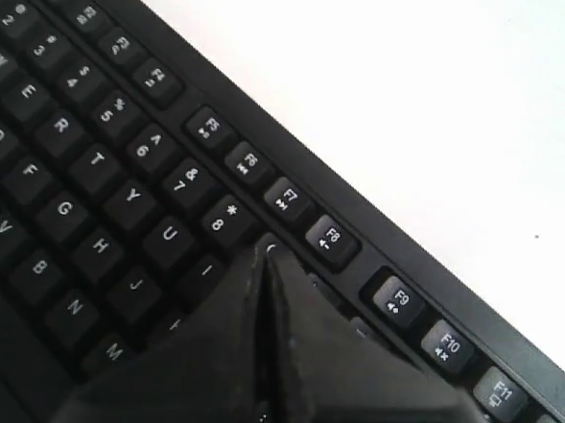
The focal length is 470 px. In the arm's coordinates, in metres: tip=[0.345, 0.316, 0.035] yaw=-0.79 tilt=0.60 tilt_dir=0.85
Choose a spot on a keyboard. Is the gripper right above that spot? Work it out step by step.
Keyboard: at (116, 169)
Spot straight below the gripper: (265, 302)
Error right in the picture ≈ -0.053 m
Error up in the picture ≈ 0.045 m
Picture right, in the arm's axes = (cos(yaw), sin(yaw)) = (cos(-0.79), sin(-0.79)) = (0.704, -0.710)
Picture up, in the arm's axes = (-sin(yaw), cos(yaw)) = (0.710, 0.704)
Move = error right × picture right + error up × picture up = -0.053 × (0.704, -0.710) + 0.045 × (0.710, 0.704) = (-0.005, 0.069) m
Target = tip + move = (0.345, 0.316) + (-0.005, 0.069) = (0.340, 0.385) m
Distance to move = √((-0.005)² + 0.069²) = 0.069 m
Lined up (within 0.02 m)? 0.069 ≥ 0.02, so no
